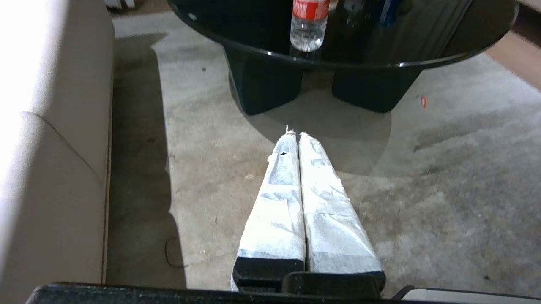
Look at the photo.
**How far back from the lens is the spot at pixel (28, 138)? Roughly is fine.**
around 41cm

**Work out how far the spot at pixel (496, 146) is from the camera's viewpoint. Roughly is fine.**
around 95cm

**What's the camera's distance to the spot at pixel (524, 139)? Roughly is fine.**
around 97cm

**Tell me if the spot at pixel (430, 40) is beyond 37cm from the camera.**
yes

